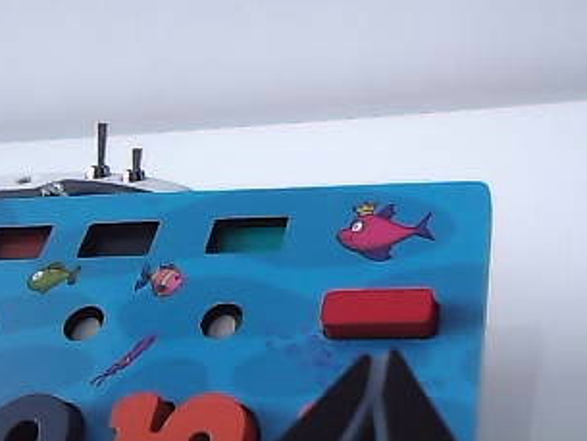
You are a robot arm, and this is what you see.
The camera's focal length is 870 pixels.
[INFO] depth of the spot at column 62, row 266: 30cm
[INFO] depth at the spot at column 156, row 411: 24cm
[INFO] range to the red bar block at column 378, row 314: 24cm
[INFO] depth to the spot at column 278, row 289: 27cm
[INFO] depth to the spot at column 76, row 253: 30cm
[INFO] depth diff the spot at column 291, row 162 - the spot at column 6, row 205: 20cm
[INFO] the spot at column 54, row 320 camera depth: 28cm
[INFO] true distance the spot at column 6, row 205 to the red bar block at column 378, row 314: 15cm
